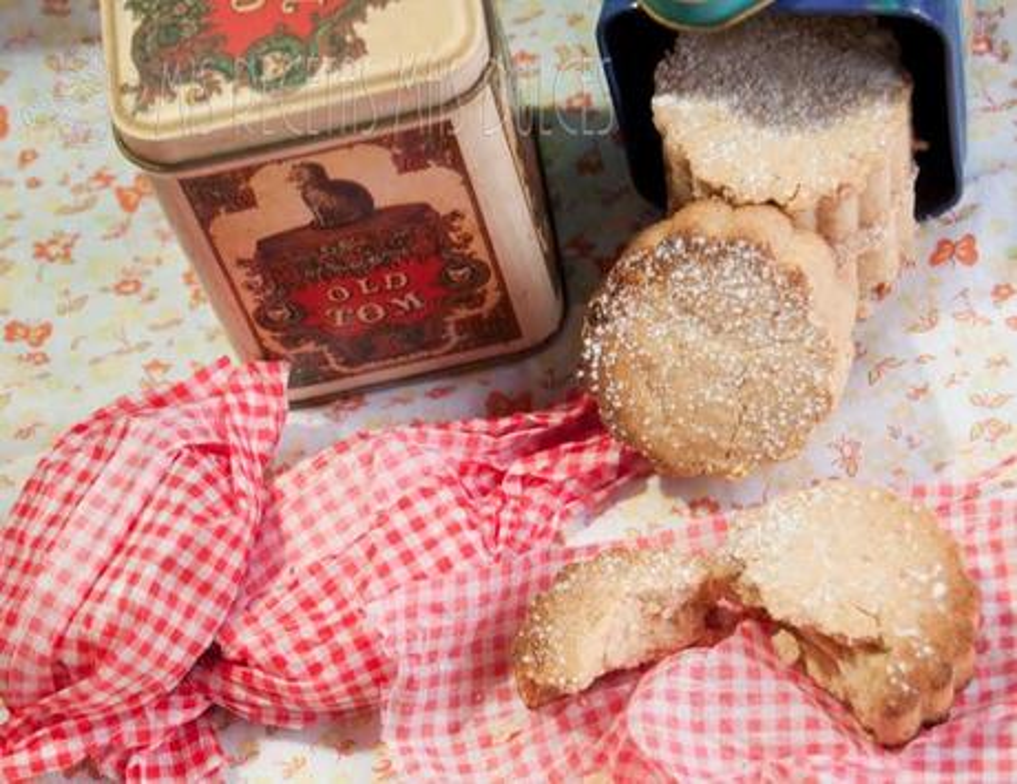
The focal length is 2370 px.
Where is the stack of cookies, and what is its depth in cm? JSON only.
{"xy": [755, 241], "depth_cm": 42.8}
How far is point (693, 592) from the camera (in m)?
0.42
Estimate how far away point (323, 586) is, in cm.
44.7
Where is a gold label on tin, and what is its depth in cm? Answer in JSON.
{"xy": [359, 255], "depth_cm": 44.7}
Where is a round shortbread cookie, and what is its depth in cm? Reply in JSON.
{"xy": [719, 341], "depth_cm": 43.3}
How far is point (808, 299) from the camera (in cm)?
42.8
